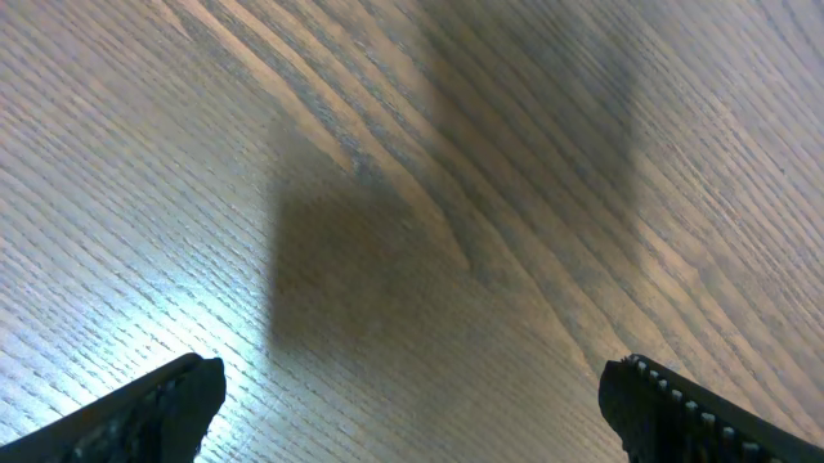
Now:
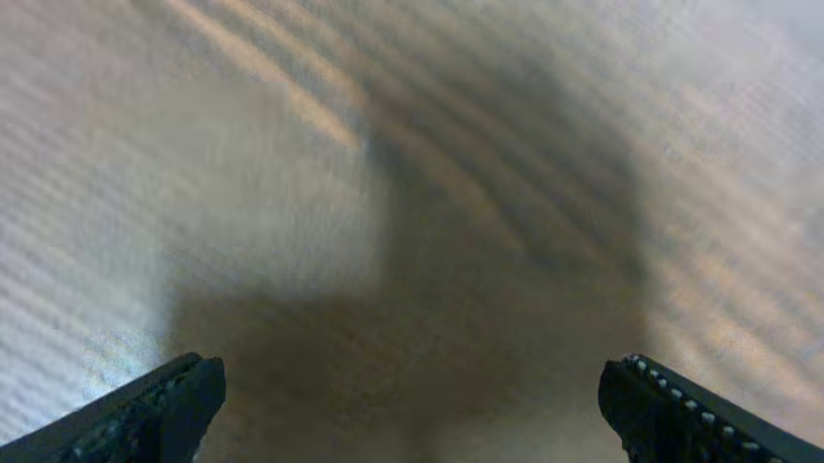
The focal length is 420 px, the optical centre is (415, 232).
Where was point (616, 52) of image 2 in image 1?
[578, 108]
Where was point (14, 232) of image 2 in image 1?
[91, 203]
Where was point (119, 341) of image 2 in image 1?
[160, 292]
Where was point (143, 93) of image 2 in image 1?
[188, 104]
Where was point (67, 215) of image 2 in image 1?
[128, 195]
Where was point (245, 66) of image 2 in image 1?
[269, 89]
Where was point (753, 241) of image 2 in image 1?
[651, 279]
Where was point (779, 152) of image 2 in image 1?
[694, 210]
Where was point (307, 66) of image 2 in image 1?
[318, 94]
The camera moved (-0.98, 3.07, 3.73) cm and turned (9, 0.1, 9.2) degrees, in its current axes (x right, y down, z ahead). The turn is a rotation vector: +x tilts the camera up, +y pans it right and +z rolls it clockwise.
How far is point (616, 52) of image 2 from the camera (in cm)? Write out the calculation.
In image 1: (578, 108)
Lens distortion: small
With the camera's turn undone = (578, 108) rotated by (-9, -0.1, -9.2) degrees = (555, 154)
Shift in y = 154 - 52 = 102 px
Pixels from centre = 154 - 232 = -78 px
Depth = (focal length * move down - pixels from centre * move ahead) / shift = (420 * 3.07 - (-78) * 3.73) / 102 = (1289.4 - (-290.94)) / 102 = 1580.34 / 102 = 15.5 cm
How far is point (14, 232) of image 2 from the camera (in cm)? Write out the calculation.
In image 1: (91, 203)
Lens distortion: small
With the camera's turn undone = (91, 203) rotated by (-9, -0.1, -9.2) degrees = (91, 322)
Shift in y = 322 - 232 = 90 px
Pixels from centre = 322 - 232 = 90 px
Depth = (focal length * move down - pixels from centre * move ahead) / shift = (420 * 3.07 - 90 * 3.73) / 90 = (1289.4 - 335.7) / 90 = 953.7 / 90 = 10.6 cm
